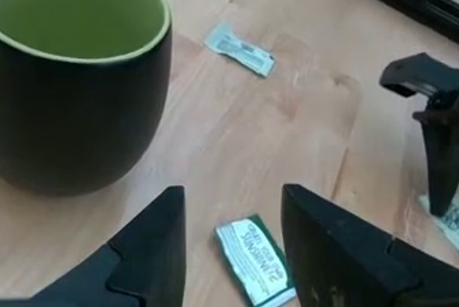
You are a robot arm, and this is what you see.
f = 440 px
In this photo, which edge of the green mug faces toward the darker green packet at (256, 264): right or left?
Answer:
right
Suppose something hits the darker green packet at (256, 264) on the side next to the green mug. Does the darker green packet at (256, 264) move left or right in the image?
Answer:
right
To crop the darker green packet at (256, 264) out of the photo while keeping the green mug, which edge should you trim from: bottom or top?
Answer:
bottom
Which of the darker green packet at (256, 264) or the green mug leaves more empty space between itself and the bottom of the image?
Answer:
the green mug
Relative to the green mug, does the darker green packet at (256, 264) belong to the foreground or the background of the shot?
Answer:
the background
